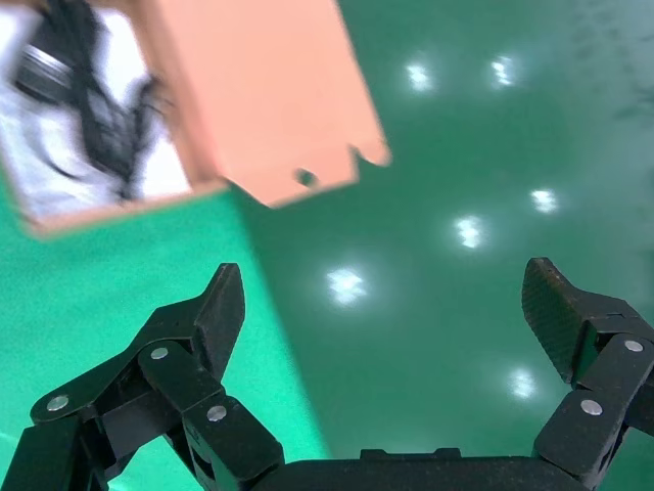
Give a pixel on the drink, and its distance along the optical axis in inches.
No drink in this image
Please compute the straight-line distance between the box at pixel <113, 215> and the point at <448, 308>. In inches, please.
19.1 inches
